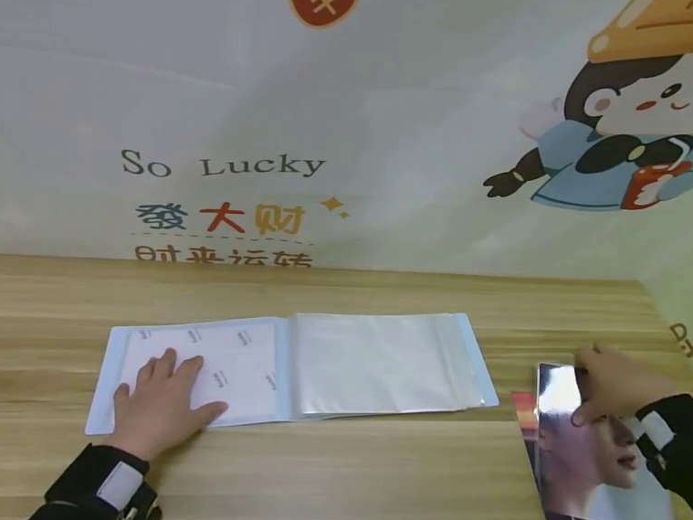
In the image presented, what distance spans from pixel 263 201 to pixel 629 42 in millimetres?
402

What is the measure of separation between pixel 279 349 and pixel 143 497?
22.2cm

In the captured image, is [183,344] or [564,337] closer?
[183,344]

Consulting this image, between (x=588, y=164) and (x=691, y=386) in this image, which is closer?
(x=588, y=164)

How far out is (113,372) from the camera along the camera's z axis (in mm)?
555

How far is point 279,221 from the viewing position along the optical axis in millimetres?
603

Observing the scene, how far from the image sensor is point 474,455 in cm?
52.8

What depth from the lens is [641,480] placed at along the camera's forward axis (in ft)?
1.73

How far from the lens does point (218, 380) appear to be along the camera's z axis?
0.56m

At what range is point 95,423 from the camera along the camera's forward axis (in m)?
0.52

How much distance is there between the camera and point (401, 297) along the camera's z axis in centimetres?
66.7

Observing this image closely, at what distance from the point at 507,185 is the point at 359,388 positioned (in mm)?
312

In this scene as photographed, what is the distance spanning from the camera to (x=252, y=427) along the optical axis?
1.734 ft

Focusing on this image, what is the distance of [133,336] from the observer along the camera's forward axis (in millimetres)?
586

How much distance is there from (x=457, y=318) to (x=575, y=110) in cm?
33.0

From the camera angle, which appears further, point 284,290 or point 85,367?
point 284,290

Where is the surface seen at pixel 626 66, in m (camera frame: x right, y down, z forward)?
(0.251, -0.193, 0.418)

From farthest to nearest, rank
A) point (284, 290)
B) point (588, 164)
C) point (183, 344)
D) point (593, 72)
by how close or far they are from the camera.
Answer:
point (284, 290) → point (183, 344) → point (588, 164) → point (593, 72)

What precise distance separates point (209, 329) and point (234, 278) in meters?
0.10

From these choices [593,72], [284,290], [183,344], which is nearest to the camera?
[593,72]

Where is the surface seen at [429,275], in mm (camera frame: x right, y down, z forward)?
(126, 26, 715)

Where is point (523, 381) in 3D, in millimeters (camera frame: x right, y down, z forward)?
(222, 170, 604)

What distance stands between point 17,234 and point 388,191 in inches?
18.41
